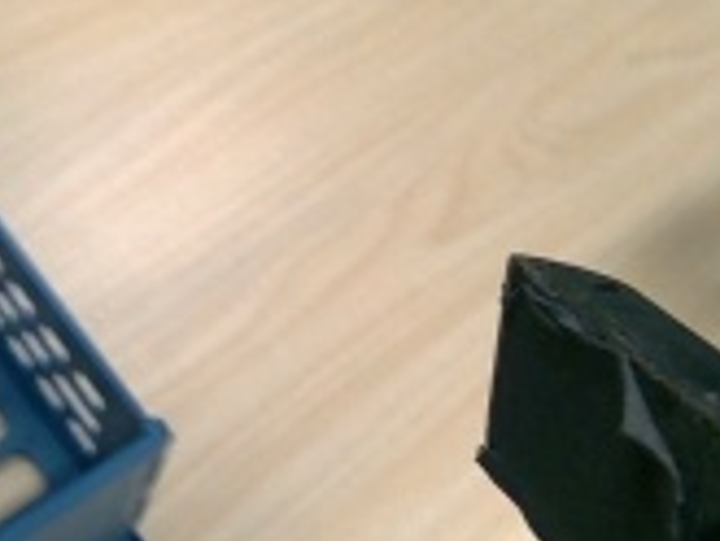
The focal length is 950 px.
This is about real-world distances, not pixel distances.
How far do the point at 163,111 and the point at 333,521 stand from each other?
183 mm

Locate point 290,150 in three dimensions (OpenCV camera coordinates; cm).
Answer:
(-3.1, -5.1, 40.3)

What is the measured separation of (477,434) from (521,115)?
6.29 inches

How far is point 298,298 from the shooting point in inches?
14.49

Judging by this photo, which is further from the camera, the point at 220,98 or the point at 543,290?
the point at 220,98

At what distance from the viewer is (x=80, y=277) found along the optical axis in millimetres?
345

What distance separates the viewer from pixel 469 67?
0.458m

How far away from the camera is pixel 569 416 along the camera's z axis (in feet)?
0.308

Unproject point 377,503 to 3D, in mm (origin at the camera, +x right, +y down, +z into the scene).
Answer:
(5, 81, 335)

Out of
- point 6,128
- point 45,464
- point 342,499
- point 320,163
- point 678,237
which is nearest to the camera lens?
point 45,464

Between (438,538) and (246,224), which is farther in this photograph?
(246,224)

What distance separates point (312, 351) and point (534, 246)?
11.2 cm

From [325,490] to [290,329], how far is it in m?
0.063

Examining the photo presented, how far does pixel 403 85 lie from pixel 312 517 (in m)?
0.206

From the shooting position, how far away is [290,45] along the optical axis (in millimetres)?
434

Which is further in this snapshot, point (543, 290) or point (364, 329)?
point (364, 329)

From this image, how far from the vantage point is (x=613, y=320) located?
0.307 ft

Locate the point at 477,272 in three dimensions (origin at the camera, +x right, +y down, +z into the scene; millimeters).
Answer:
(45, 1, 399)

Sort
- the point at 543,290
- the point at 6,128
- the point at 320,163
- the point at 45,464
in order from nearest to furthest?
the point at 543,290
the point at 45,464
the point at 6,128
the point at 320,163

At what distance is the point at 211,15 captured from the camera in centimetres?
43.1

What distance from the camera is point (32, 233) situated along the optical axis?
1.146 ft

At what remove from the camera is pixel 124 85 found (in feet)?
1.301
